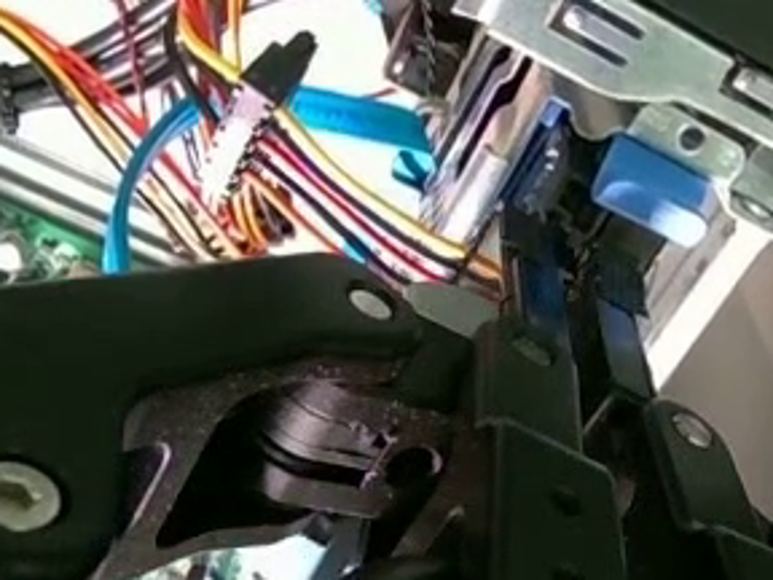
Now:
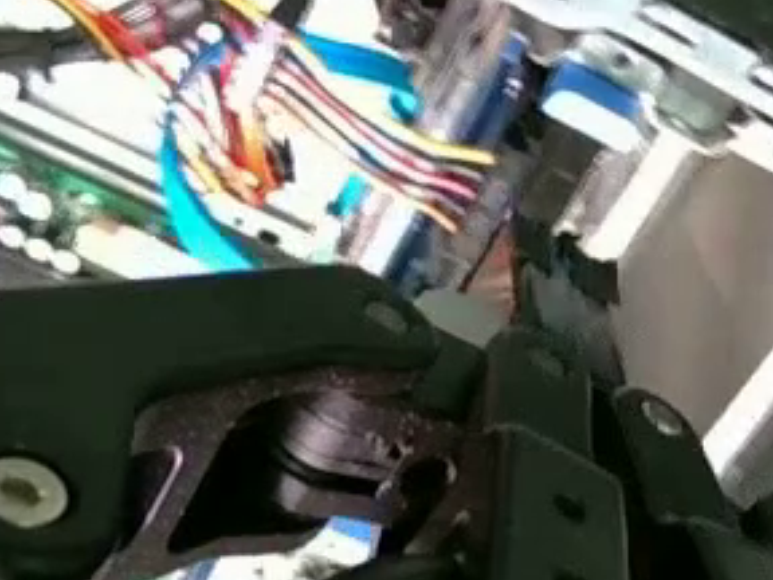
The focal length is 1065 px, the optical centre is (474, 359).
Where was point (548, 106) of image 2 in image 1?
[598, 193]
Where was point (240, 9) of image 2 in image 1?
[215, 67]
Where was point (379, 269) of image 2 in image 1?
hidden
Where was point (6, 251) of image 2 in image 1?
out of view
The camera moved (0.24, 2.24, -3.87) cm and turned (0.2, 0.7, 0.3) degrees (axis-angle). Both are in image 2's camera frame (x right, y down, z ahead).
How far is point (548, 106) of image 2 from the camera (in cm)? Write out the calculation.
In image 1: (598, 193)
Lens distortion: small
Without the rotation = (598, 193) rotated by (-0.2, -0.7, -0.3) degrees = (584, 196)
Disparity in y = 196 - 106 = 90 px
Pixels from centre = 196 - 359 = -163 px
Depth = (focal length · move down - pixels from centre · move ahead) / disparity = (1065 · 2.24 - (-163) · (-3.87)) / 90 = (2385.6 - 630.81) / 90 = 1754.79 / 90 = 19.5 cm
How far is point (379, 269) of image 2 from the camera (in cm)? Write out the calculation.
In image 1: hidden, so can't triangulate
Estimated depth ≈ 22.4 cm
